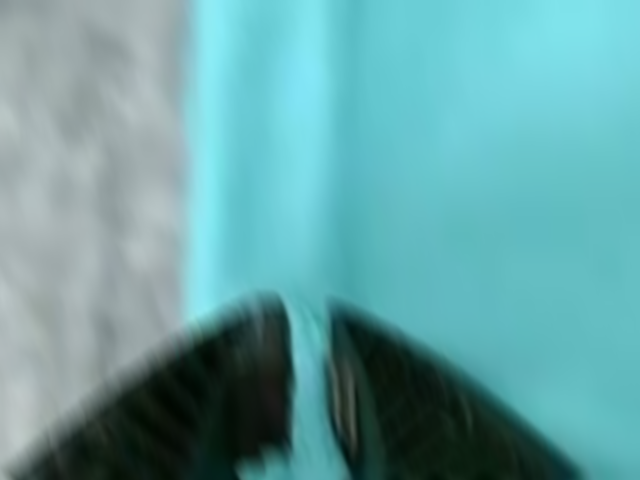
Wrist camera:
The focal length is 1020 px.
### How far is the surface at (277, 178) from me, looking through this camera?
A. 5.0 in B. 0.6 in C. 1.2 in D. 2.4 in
A

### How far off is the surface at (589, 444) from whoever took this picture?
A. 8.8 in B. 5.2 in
B

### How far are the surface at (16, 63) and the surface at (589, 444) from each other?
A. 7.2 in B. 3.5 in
B

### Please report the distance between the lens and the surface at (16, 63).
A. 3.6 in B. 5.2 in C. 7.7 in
B

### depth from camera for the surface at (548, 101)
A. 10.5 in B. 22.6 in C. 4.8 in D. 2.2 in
C

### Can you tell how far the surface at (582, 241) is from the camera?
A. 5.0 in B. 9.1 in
A

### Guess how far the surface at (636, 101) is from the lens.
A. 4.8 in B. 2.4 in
A

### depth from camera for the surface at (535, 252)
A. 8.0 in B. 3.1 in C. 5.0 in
C

